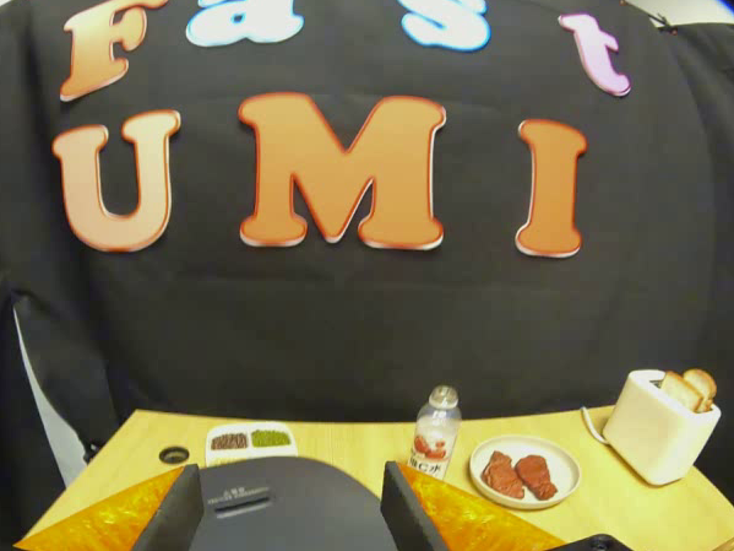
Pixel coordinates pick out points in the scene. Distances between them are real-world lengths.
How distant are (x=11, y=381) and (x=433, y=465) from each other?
939 millimetres

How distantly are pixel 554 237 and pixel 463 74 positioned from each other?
0.38m

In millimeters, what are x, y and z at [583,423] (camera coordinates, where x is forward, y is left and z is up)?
(688, -481, -329)

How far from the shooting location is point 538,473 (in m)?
0.52

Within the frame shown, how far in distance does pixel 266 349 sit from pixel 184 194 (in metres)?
0.37

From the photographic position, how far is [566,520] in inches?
16.86

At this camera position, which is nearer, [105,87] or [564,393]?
[105,87]

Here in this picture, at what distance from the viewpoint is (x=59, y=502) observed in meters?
0.35

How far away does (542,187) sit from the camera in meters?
0.68

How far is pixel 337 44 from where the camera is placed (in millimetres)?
621

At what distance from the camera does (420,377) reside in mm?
738

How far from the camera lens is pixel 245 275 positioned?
26.71 inches

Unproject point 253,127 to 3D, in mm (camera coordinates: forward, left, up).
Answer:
(631, 188, 305)

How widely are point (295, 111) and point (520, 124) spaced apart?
41.6cm

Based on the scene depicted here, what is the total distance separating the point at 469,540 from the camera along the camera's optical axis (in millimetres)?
84

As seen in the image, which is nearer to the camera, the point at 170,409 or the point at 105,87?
the point at 105,87

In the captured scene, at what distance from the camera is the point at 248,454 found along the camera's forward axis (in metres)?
0.57

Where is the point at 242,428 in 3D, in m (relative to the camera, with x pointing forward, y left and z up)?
(0.649, 0.225, -0.324)

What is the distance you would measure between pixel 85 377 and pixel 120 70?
843mm

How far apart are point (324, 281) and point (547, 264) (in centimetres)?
42.7

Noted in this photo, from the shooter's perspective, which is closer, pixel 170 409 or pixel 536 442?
pixel 536 442
